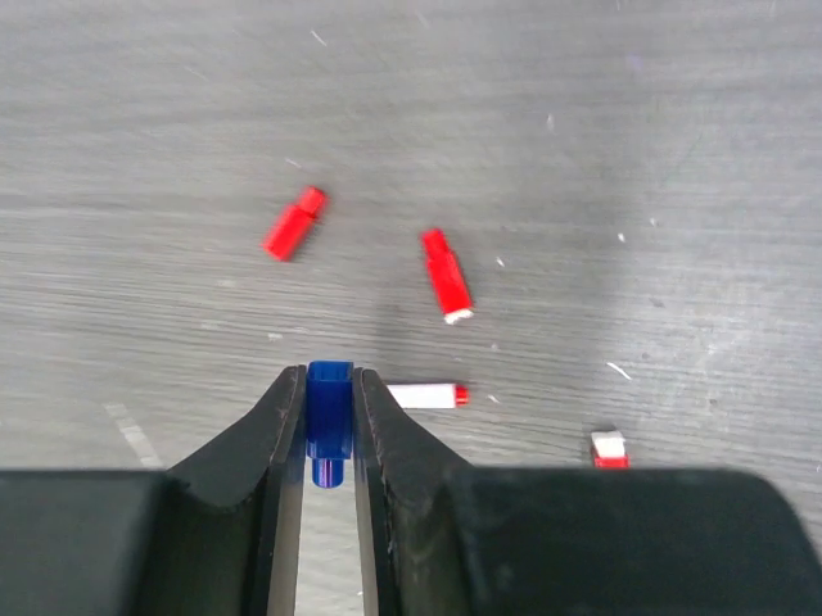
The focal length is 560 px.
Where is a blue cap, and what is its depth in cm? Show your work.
Location: (328, 404)
Endpoints: (329, 362), (329, 488)
Apparent size = 488 - 362 = 126 px
True size ≈ 3.2 cm
Depth = focal length × true size / apparent size = 560 × 3.2 / 126 = 14.2 cm
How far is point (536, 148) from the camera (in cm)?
21.2
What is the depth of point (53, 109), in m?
0.278
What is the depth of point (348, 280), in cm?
24.0
